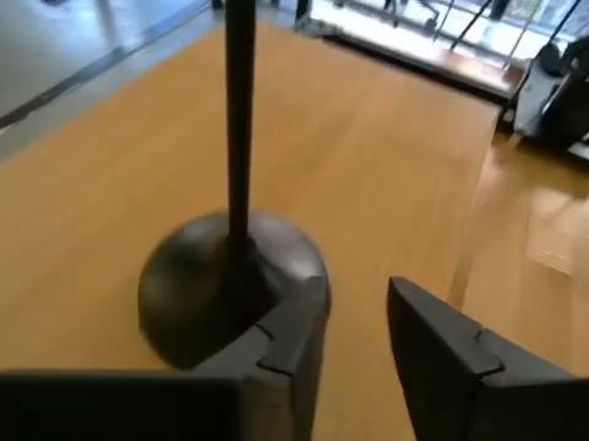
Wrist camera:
Looking at this photo, what's the depth of the surface at column 147, row 151, in metres?
Answer: It's about 0.194 metres away.
Which is closer to where the photo was taken from, the surface at column 427, row 412 or the surface at column 355, row 294?
Answer: The surface at column 427, row 412, it seems.
What's the depth of the surface at column 180, row 43 in this frame, in metres?
Answer: Close to 2.162 metres.
Give the depth of the surface at column 91, row 49 relative to the camera. Use metres.
Answer: It's 2.008 metres away.
i need the depth for the surface at column 59, row 331
Use metres.
Answer: About 0.135 metres from the camera.
What's the camera's distance to the surface at column 390, row 403, in metres?
Answer: Around 0.130 metres.
